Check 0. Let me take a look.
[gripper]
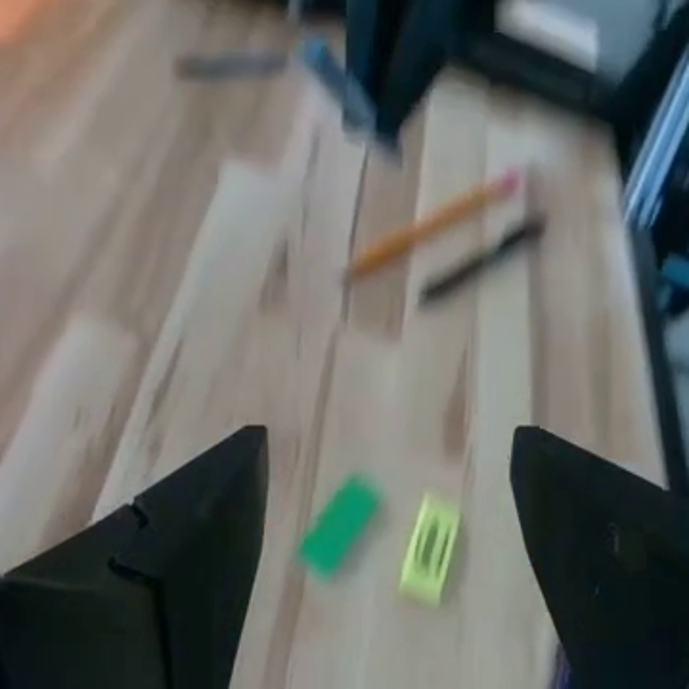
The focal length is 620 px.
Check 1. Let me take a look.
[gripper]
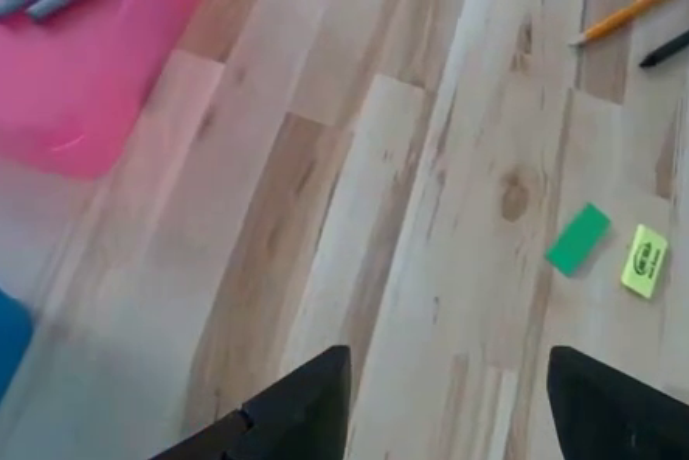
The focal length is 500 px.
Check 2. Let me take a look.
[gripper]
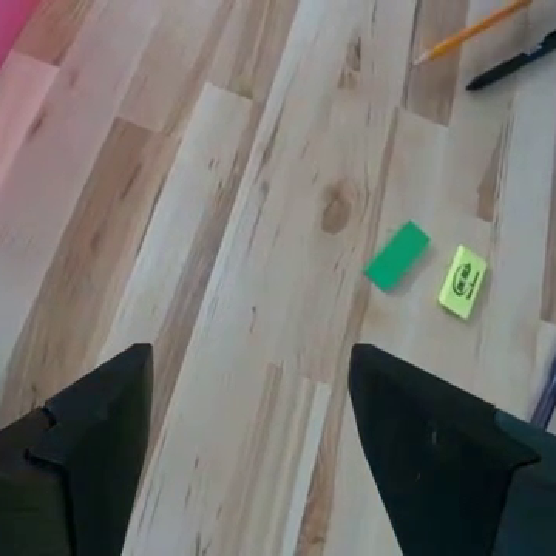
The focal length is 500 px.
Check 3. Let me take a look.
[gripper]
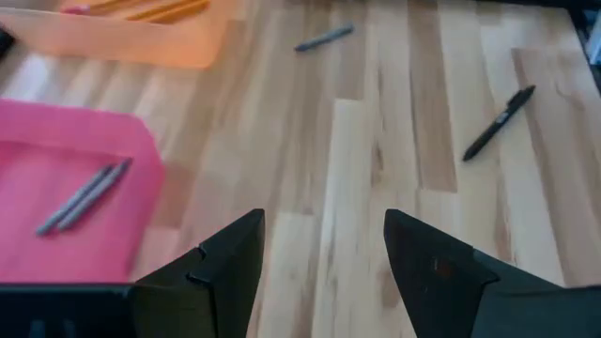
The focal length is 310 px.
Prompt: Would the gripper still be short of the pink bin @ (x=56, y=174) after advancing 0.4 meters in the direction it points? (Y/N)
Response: N

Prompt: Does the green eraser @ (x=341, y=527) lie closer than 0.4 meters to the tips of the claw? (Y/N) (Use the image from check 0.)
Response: Y

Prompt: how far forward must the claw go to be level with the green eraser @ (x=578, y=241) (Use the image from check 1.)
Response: roughly 0.219 meters

